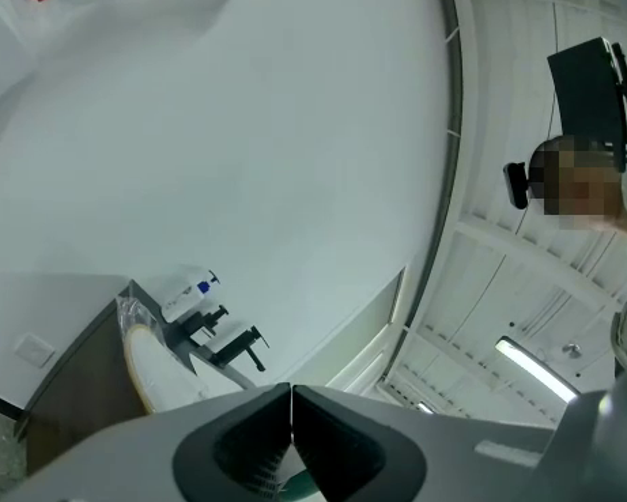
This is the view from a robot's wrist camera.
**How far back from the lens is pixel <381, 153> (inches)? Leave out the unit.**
34.0

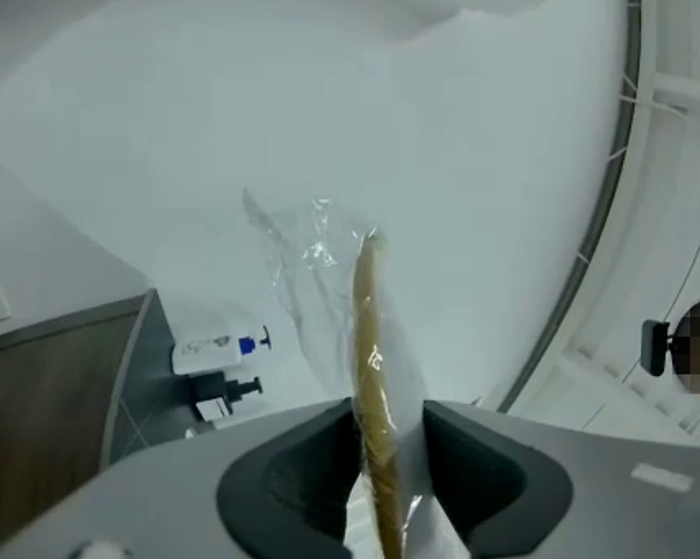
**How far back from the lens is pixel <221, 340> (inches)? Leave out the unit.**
16.0

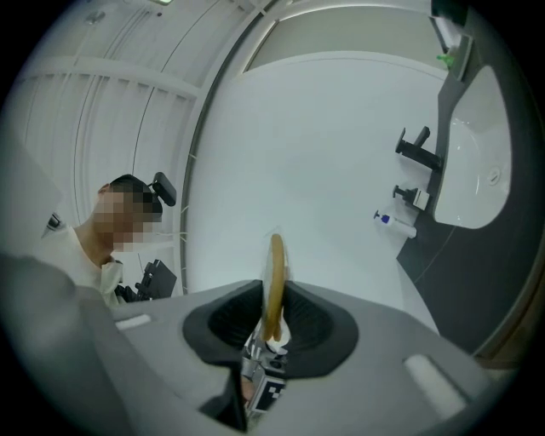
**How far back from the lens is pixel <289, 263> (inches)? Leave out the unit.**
27.2

